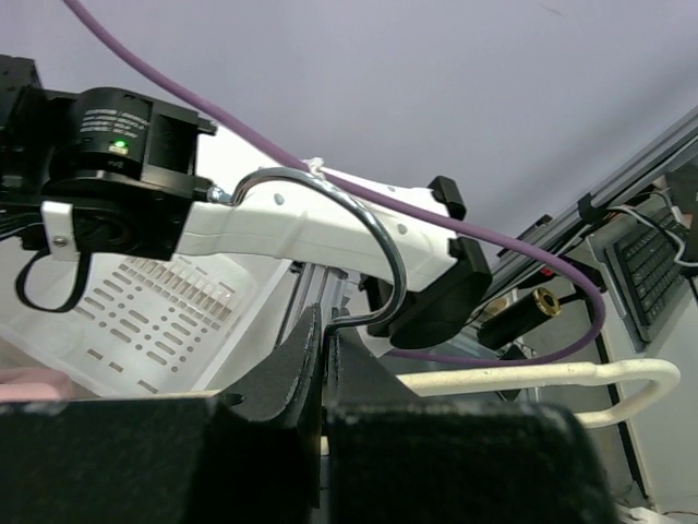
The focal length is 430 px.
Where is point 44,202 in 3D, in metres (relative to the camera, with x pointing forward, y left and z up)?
(0.184, 0.132, 0.028)

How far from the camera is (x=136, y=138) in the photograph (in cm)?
20.8

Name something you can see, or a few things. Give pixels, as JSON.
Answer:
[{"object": "hook", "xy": [385, 241]}]

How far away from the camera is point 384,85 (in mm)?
579

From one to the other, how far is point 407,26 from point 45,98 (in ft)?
1.440

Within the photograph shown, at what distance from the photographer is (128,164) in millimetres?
201

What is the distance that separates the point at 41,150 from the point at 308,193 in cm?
13.2

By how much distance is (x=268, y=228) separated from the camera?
242 mm

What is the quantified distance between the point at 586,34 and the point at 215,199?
1.632ft

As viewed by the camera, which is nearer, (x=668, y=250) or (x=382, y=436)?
(x=382, y=436)

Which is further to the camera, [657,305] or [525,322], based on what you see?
[525,322]

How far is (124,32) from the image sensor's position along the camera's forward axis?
58.7cm

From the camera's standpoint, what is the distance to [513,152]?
1.998 feet

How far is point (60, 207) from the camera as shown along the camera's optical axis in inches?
7.25

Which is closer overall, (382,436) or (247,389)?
(382,436)

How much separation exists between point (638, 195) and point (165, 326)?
68.8cm

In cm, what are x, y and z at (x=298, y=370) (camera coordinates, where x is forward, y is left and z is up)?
(9.0, 1.0, -2.2)

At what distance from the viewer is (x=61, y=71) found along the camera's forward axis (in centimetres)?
64.6
